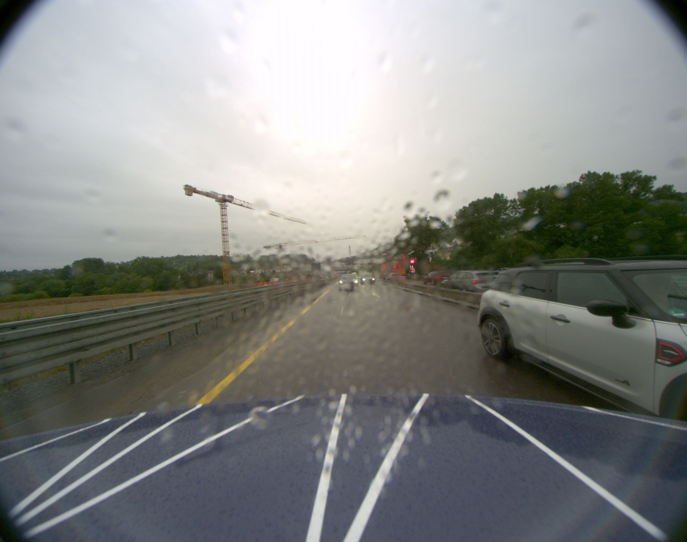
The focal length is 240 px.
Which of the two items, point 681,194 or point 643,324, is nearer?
point 643,324

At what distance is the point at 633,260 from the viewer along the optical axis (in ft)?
201

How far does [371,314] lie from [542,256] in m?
71.9

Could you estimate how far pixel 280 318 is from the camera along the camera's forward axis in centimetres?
941

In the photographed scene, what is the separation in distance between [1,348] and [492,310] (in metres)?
6.72

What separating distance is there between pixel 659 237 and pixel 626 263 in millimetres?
8297

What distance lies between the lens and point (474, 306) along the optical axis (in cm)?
453

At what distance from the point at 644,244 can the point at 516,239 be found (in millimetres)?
23546

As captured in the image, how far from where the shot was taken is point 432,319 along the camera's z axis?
7988mm

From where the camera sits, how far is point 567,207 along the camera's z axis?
207 ft

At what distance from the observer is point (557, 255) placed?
60.2m

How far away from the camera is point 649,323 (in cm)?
253

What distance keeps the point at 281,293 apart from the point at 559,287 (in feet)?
41.9

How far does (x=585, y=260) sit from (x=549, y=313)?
76.3m

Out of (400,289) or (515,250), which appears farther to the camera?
(515,250)

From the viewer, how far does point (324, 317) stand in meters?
9.04

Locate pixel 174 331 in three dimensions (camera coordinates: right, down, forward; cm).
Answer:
(-414, 139, 585)

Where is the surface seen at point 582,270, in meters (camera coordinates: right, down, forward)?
(52.28, -0.61, 53.06)

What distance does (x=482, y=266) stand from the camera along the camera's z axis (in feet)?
246

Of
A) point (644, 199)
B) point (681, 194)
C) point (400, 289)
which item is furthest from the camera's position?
point (644, 199)

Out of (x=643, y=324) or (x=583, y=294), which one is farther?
(x=583, y=294)

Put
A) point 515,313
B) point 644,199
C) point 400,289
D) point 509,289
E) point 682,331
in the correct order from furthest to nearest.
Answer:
1. point 644,199
2. point 400,289
3. point 509,289
4. point 515,313
5. point 682,331

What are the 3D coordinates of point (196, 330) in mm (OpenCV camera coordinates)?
(-4176, 1613, 6791)
